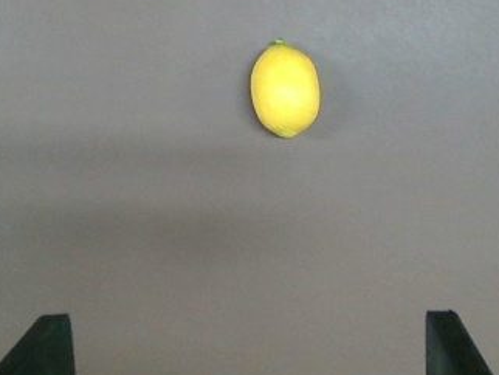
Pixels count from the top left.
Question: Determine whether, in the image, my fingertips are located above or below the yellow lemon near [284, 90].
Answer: below

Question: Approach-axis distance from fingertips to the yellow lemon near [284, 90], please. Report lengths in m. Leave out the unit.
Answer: 0.377

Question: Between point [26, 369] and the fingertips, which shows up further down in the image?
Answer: point [26, 369]

